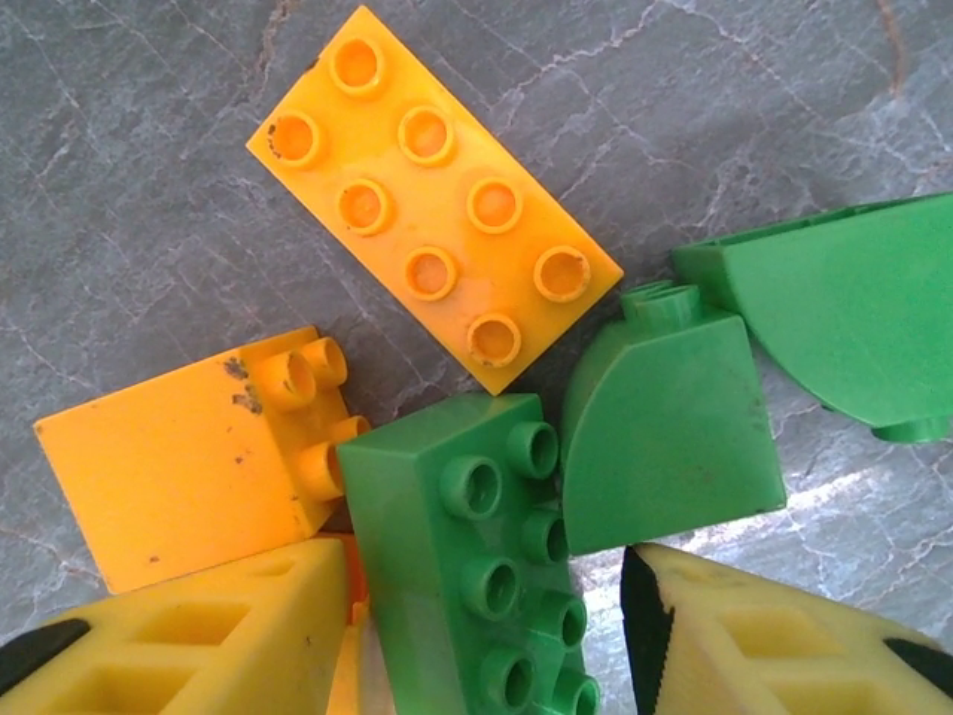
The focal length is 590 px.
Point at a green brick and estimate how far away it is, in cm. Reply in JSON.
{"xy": [447, 522], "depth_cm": 8.2}
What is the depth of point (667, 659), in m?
0.071
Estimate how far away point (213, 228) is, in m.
0.116
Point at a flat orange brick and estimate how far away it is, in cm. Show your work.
Position in the image: (432, 194)
Endpoints: (304, 75), (561, 334)
Size in pixels = √((561 - 304)² + (334 - 75)²) = 365 px
Actual size ≈ 6.3 cm
Depth = focal length × actual size / size in pixels = 590 × 6.3 / 365 = 10.2 cm
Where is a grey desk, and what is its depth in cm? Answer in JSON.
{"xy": [134, 149], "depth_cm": 11.5}
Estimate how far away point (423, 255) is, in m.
0.101
